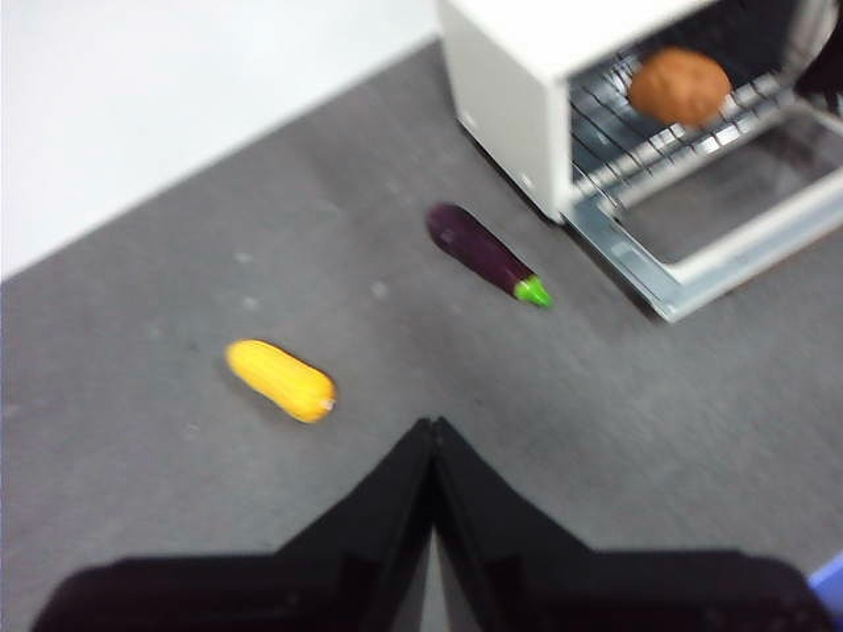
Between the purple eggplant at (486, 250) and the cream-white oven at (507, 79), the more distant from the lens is the purple eggplant.
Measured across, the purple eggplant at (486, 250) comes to 1.6 inches.
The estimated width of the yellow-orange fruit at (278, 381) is 1.8 inches.
